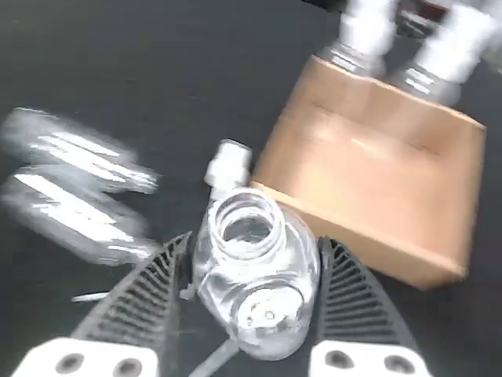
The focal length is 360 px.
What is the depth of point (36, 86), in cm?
32.4
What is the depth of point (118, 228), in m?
0.274
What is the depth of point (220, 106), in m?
0.334
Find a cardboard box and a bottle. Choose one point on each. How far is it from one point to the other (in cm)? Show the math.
Cardboard box: at (400, 206), depth ≈ 31.0 cm
Bottle: at (42, 137), depth ≈ 30.4 cm
Offset across the image ≈ 31.2 cm
Depth offset = 31.0 - 30.4 = 0.6 cm
Straight-line distance = sqrt(offset across the image^2 + depth offset^2) = sqrt(31.2^2 + 0.6^2) = 31.2 cm
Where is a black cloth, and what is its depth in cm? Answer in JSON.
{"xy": [173, 76], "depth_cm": 34.3}
